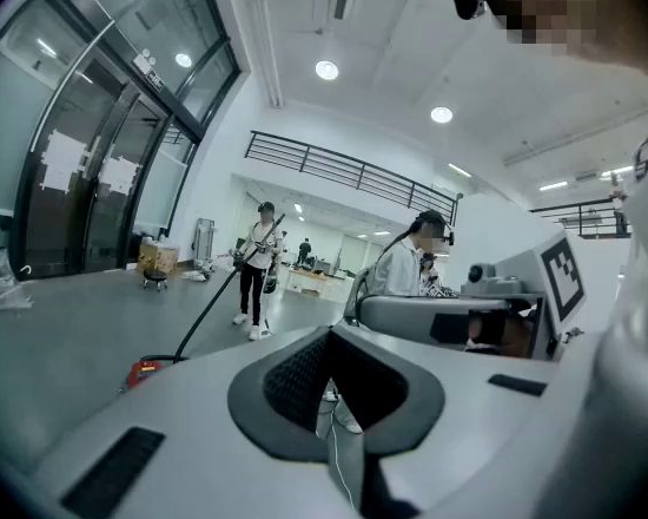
(1) Let me check the distance from the point at <217, 99> to the point at <415, 140>. (Unit: feet) Number only.
Solution: 17.4
(2) What's the range from the camera to the point at <169, 287>? (Unit: feet) Number only.
Solution: 7.4
(3) is the point at <415, 140> further away than 6 feet from cam
Return a boolean.
Solution: true
(4) depth of the point at <301, 144>
(Unit: feet) Number only.
Solution: 13.6
(5) More than 6 feet between the camera and the point at <302, 122>? Return a boolean.
Solution: true
(6) Which sits in front relative to the camera, the point at <468, 127> or the point at <217, 99>?
Solution: point at <217, 99>
